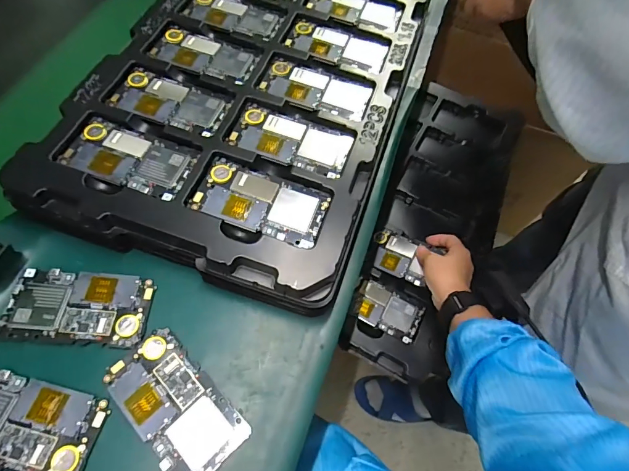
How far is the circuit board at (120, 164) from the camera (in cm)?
37.6
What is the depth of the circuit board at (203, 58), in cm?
44.6
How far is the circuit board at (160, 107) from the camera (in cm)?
41.1
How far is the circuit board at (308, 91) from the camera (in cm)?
43.7
